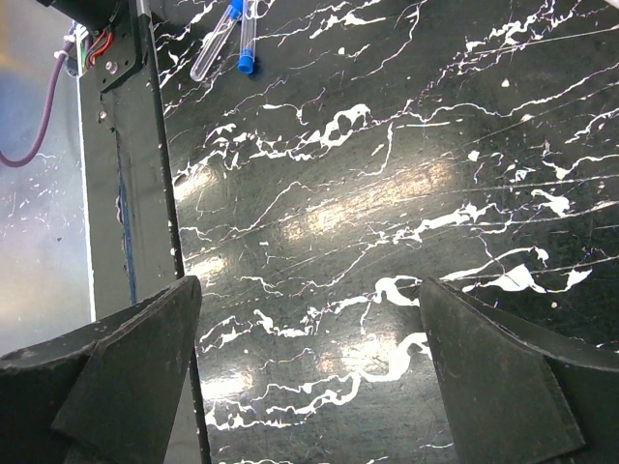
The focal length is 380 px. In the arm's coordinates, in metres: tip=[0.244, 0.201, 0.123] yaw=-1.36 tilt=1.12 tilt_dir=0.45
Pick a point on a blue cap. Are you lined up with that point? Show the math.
Blue cap: pixel (246, 62)
Where the gripper would land if lowered straight down: (390, 294)
Offset right in the picture ~ -0.113 m
Offset up in the picture ~ 0.202 m
Picture right, in the arm's axes = (cos(yaw), sin(yaw)) = (cos(-1.36), sin(-1.36)) = (0.209, -0.978)
Picture up, in the arm's axes = (-sin(yaw), cos(yaw)) = (0.978, 0.209)
Move = offset right * picture right + offset up * picture up = -0.113 * (0.209, -0.978) + 0.202 * (0.978, 0.209) = (0.174, 0.153) m
Goal = tip + move = (0.244, 0.201) + (0.174, 0.153) = (0.418, 0.354) m
Length of the move = sqrt(0.174**2 + 0.153**2) = 0.232 m
Lined up (within 0.02 m)? 0.232 >= 0.02, so no
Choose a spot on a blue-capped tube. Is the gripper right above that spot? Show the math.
Blue-capped tube: pixel (214, 43)
Where the gripper would land if lowered straight down: (390, 294)
Offset right in the picture ~ -0.161 m
Offset up in the picture ~ 0.244 m
Picture right, in the arm's axes = (cos(yaw), sin(yaw)) = (cos(-1.36), sin(-1.36)) = (0.209, -0.978)
Picture up, in the arm's axes = (-sin(yaw), cos(yaw)) = (0.978, 0.209)
Move = offset right * picture right + offset up * picture up = -0.161 * (0.209, -0.978) + 0.244 * (0.978, 0.209) = (0.205, 0.208) m
Goal = tip + move = (0.244, 0.201) + (0.205, 0.208) = (0.449, 0.409) m
Length of the move = sqrt(0.205**2 + 0.208**2) = 0.292 m
Lined up (within 0.02 m)? 0.292 >= 0.02, so no
